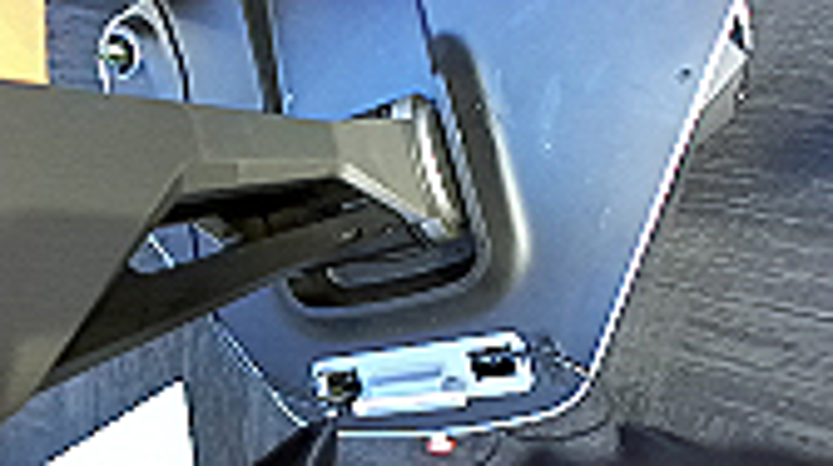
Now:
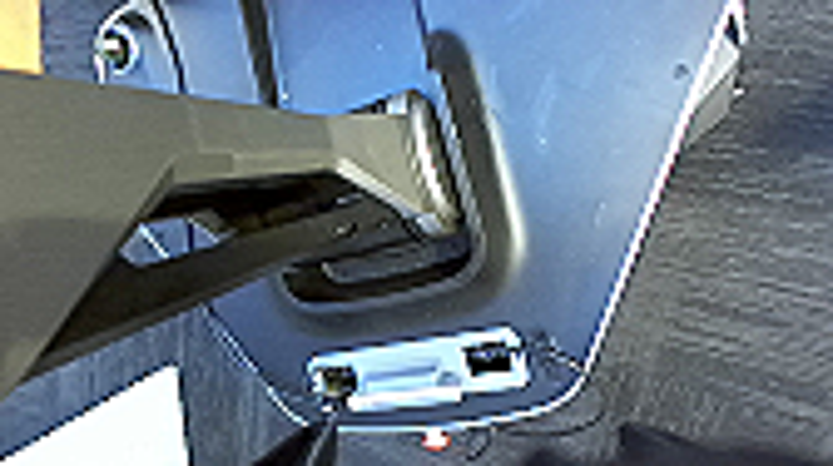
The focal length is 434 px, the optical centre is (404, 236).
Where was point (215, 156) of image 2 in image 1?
[221, 165]
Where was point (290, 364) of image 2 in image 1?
[294, 368]
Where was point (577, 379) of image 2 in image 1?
[582, 384]
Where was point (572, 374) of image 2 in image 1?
[577, 379]
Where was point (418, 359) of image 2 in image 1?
[422, 364]
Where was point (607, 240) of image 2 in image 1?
[612, 244]
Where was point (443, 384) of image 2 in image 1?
[447, 389]
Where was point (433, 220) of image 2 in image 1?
[438, 225]
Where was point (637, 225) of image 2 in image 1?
[642, 229]
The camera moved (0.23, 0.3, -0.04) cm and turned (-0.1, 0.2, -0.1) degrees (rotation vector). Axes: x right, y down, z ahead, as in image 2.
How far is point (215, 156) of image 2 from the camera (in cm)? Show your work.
In image 1: (221, 165)
Lens distortion: small
Corrected for the turn = (221, 165) rotated by (0.1, -0.2, 0.1) degrees = (219, 164)
Shift in y = 164 - 156 = 8 px, too small to triangulate
Depth by eye ≈ 16.4 cm
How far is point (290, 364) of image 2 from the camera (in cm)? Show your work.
In image 1: (294, 368)
Lens distortion: small
Corrected for the turn = (294, 368) rotated by (0.1, -0.2, 0.1) degrees = (292, 367)
Shift in y = 367 - 364 = 3 px, too small to triangulate
Depth by eye ≈ 47.7 cm
